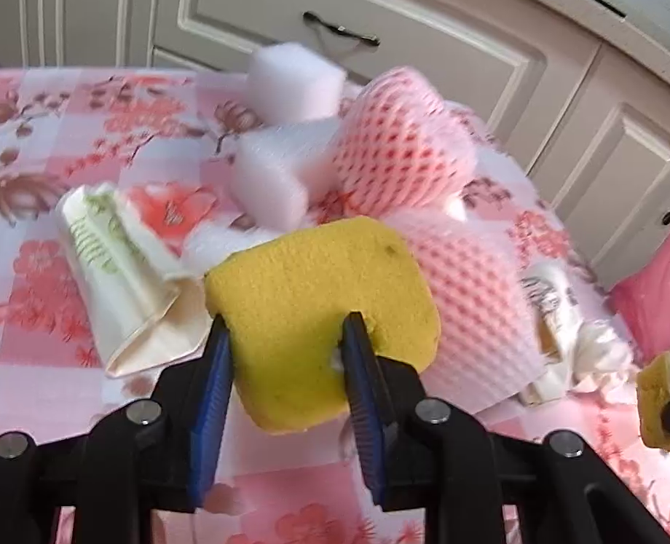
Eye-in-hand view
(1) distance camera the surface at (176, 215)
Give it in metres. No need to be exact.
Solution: 0.27 metres.
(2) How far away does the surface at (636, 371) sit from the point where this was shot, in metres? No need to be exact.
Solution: 0.27 metres.
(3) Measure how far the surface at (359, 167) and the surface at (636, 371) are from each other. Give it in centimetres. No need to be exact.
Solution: 25 centimetres.
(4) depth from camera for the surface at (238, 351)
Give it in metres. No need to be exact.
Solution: 0.11 metres.
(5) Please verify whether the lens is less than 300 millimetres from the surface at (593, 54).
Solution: Nope.
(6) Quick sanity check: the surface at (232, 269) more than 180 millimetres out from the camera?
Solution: Nope.
